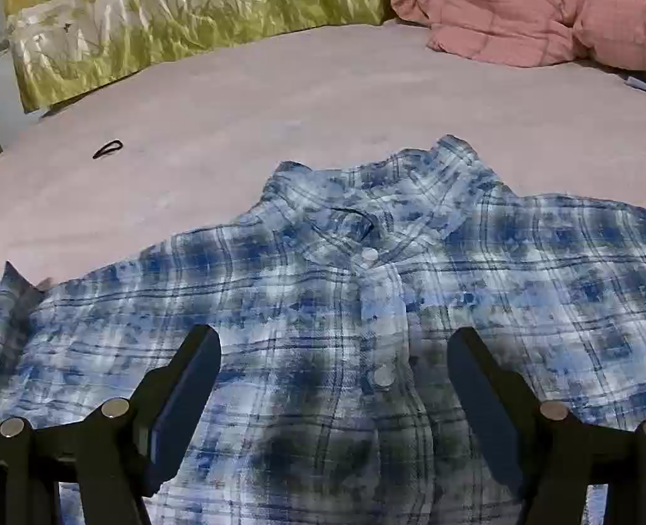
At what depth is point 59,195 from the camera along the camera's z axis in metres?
0.460

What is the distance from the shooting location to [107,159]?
0.512 metres

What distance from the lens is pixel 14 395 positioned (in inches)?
8.52

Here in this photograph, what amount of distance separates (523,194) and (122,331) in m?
0.342

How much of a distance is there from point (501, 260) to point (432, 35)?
61.4 centimetres

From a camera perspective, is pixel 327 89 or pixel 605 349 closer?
pixel 605 349

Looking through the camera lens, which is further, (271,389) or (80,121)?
(80,121)

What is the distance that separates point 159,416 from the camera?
2.88 inches

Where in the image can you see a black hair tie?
(108, 149)

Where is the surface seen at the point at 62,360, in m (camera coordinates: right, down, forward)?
(-0.198, 0.079, 0.243)

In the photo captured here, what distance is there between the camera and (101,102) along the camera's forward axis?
2.622 ft

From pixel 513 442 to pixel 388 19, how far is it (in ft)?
3.327

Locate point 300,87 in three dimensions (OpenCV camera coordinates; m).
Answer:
(-0.036, -0.274, 0.567)

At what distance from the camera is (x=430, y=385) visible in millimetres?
197

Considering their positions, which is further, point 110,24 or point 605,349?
point 110,24

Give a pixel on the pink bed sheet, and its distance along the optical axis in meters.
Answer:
(237, 123), 0.501 meters

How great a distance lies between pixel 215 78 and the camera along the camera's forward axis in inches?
27.42

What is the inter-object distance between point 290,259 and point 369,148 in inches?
6.77

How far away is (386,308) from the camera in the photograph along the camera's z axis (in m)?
0.240
